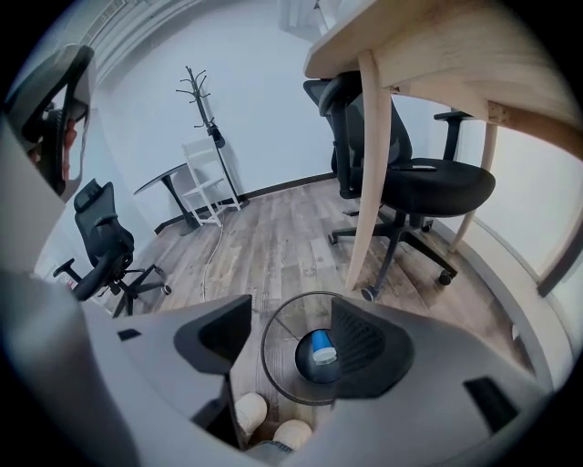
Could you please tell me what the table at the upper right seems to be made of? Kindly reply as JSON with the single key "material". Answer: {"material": "wood"}
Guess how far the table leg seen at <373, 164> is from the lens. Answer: Approximately 22.2cm
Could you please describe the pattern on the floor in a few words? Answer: Wood-grain planks
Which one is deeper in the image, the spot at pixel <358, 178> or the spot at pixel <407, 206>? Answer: The spot at pixel <358, 178>
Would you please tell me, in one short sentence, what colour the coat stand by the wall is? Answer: The coat stand is black.
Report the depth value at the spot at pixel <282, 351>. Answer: Approximately 38.6cm
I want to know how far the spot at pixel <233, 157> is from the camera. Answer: Approximately 148.7cm
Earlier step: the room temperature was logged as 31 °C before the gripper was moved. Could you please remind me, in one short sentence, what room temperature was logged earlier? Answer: The room temperature was logged as 31 °C.
